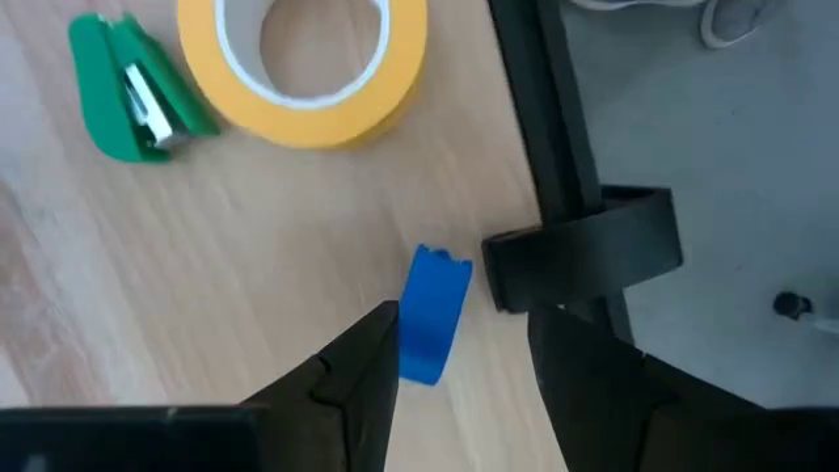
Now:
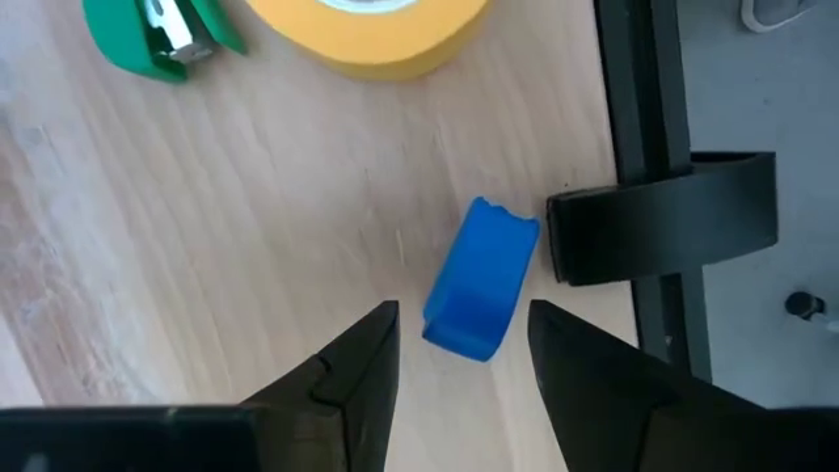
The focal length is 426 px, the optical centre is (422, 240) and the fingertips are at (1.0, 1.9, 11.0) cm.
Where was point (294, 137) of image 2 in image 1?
[263, 202]
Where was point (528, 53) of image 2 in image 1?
[456, 120]
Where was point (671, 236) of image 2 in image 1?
[591, 265]
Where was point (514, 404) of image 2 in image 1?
[471, 421]
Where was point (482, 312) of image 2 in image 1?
[430, 343]
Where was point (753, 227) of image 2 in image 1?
[660, 253]
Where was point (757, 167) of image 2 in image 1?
[657, 201]
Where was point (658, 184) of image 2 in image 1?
[576, 222]
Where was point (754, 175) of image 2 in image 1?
[655, 208]
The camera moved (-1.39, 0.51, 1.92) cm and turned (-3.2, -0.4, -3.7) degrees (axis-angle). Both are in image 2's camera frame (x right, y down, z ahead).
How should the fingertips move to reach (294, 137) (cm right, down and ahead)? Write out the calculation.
Match in image 1: (263, 202)
Lens distortion: small
With the camera's turn undone = (263, 202) rotated by (3.2, 0.4, 3.7) degrees = (269, 168)
Shift in y = 168 - 137 = 31 px
Pixels from centre = 168 - 240 = -72 px
Depth = (focal length × move down - pixels from centre × move ahead) / shift = (426 × 0.51 - (-72) × 1.92) / 31 = (217.26 - (-138.24)) / 31 = 355.5 / 31 = 11.5 cm
Right of the camera = (x - centre x) × depth / focal length = (294 - 422) × 11.5 / 426 = -3.5 cm
Down from the camera = (y - centre y) × depth / focal length = (137 - 240) × 11.5 / 426 = -2.8 cm
From the fingertips = (right, down, depth) - fingertips = (-3.5, -2.8, 11.5) - (1.0, 1.9, 11.0) = (-4.5, -4.7, 0.5) cm
Would the fingertips close on that exact spot? no
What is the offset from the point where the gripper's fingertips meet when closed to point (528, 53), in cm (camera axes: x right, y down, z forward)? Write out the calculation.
Match in image 1: (456, 120)
Lens distortion: small
With the camera's turn undone = (456, 120) rotated by (3.2, 0.4, 3.7) degrees = (468, 96)
Shift in x = 468 - 528 = -60 px
Pixels from centre = 468 - 422 = 46 px
Depth = (focal length × move right - pixels from centre × move ahead) / shift = (426 × (-1.39) - 46 × 1.92) / (-60) = (-592.14 - 88.32) / (-60) = -680.46 / (-60) = 11.3 cm
Right of the camera = (x - centre x) × depth / focal length = (528 - 422) × 11.3 / 426 = 2.8 cm
Down from the camera = (y - centre y) × depth / focal length = (53 - 240) × 11.3 / 426 = -5.0 cm
From the fingertips = (right, down, depth) - fingertips = (2.8, -5.0, 11.3) - (1.0, 1.9, 11.0) = (1.8, -6.9, 0.3) cm
Would the fingertips close on that exact spot? no
